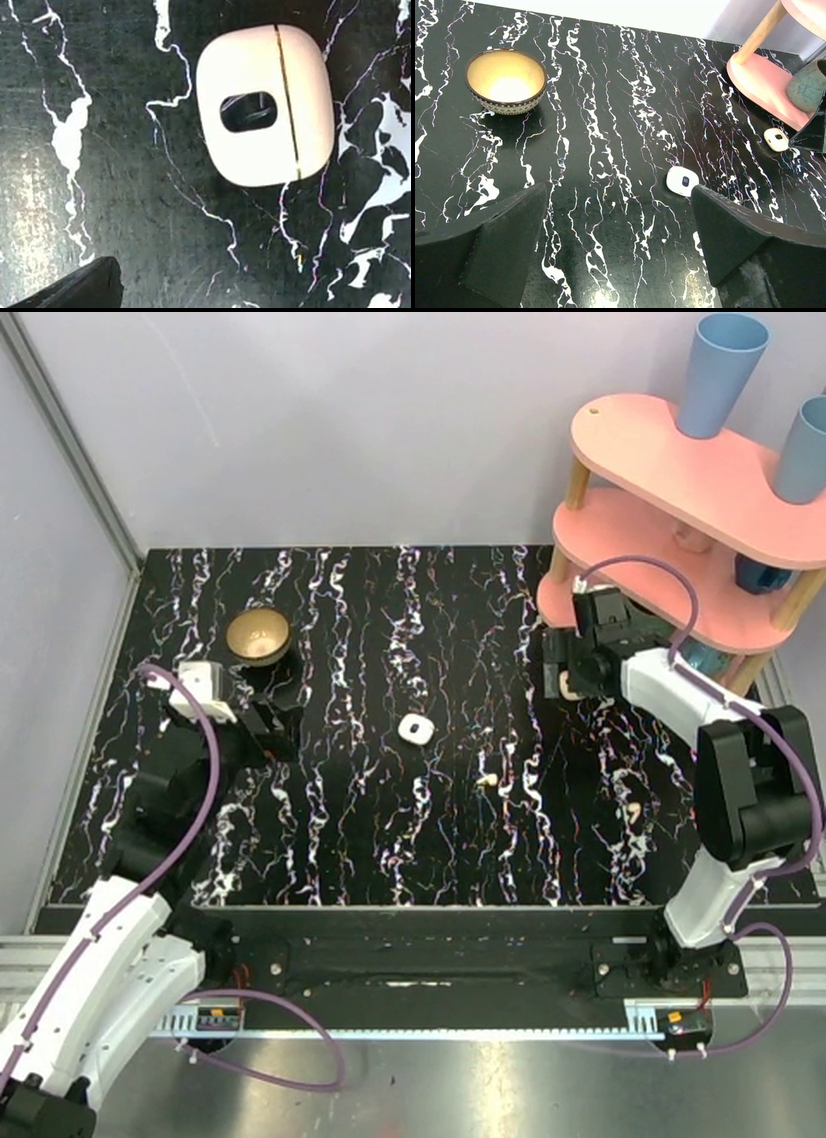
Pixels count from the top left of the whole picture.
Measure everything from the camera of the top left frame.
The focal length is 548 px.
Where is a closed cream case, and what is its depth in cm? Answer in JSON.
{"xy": [263, 108], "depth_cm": 17.9}
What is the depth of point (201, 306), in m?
0.22
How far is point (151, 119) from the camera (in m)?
0.20
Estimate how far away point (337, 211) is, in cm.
21.2
